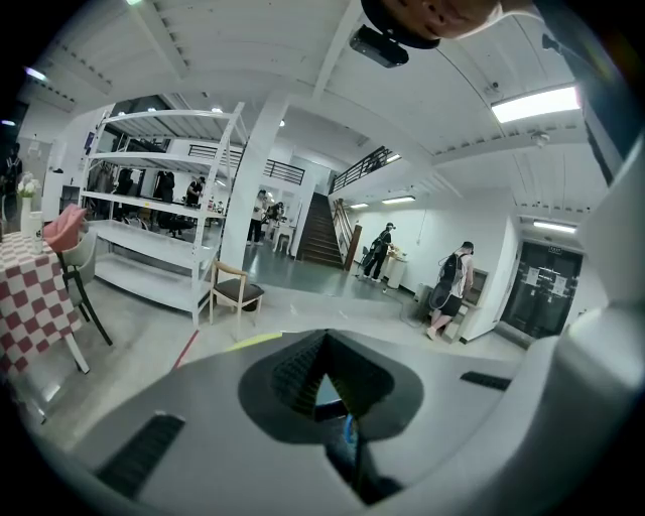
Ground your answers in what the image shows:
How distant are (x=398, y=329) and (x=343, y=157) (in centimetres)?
624.6

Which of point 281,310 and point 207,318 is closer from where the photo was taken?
point 207,318

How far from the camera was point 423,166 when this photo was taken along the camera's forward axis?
195.0 centimetres

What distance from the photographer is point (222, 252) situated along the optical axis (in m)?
1.481

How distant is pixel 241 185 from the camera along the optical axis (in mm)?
1411

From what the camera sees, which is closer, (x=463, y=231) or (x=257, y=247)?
(x=463, y=231)

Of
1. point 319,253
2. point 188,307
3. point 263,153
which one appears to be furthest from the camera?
point 319,253

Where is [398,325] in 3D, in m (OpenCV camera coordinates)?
(1.251, 1.126, 2.229)

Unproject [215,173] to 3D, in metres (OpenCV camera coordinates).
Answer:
(-0.833, -0.646, 0.943)

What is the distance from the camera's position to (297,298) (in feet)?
6.386

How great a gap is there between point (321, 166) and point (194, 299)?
21.302ft

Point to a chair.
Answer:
(238, 290)

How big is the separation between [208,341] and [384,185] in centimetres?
443.0

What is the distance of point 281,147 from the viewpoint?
5650 millimetres

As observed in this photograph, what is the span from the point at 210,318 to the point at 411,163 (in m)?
3.401

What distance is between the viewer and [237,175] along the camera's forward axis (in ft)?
4.438

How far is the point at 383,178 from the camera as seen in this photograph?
3189mm

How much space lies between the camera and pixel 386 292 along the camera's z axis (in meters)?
2.892
